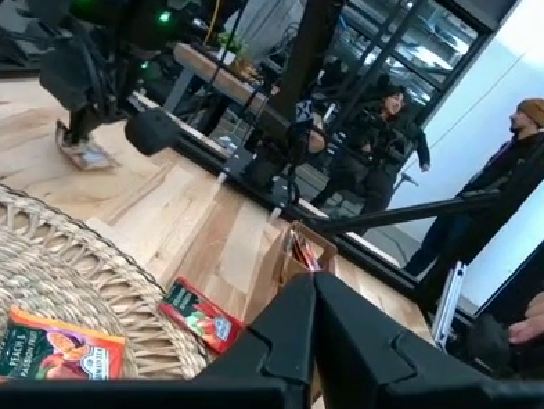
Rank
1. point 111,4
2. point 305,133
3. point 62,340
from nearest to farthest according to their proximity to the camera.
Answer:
point 62,340, point 111,4, point 305,133

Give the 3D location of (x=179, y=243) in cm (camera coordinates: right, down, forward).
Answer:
(-10.2, 4.3, 49.4)

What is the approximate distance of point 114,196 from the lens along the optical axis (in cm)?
50.0

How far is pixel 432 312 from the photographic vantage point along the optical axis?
0.782 m

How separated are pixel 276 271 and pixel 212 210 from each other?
194mm

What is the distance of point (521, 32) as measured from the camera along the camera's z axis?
3015mm

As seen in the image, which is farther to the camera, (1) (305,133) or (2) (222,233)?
(1) (305,133)

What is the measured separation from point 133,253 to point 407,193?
10.257 feet

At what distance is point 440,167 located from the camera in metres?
3.263

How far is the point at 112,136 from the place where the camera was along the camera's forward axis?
642mm

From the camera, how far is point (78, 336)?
0.290 metres

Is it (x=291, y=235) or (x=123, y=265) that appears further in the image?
(x=291, y=235)

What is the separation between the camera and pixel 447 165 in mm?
3251

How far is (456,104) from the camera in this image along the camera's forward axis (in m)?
3.163

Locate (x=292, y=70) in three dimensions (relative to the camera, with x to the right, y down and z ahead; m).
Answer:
(0.031, -0.198, 0.668)

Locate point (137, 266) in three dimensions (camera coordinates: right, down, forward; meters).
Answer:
(-0.121, 0.056, 0.404)

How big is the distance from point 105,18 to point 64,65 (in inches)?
2.49

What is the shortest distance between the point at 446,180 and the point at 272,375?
3460 millimetres

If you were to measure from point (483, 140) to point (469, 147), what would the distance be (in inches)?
4.10

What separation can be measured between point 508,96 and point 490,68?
232 millimetres

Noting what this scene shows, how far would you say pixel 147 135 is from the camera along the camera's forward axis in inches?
18.45

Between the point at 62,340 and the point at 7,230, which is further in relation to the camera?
the point at 7,230

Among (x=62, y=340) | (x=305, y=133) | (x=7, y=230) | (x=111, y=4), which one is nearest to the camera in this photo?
(x=62, y=340)
